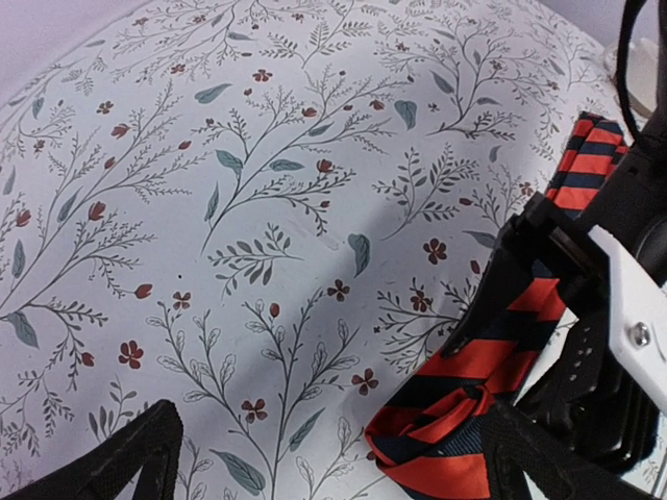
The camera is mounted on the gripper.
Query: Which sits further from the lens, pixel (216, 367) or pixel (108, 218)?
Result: pixel (108, 218)
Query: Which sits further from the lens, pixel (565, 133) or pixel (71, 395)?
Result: pixel (565, 133)
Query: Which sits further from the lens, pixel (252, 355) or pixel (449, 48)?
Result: pixel (449, 48)
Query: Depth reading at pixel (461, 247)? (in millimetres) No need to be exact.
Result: 224
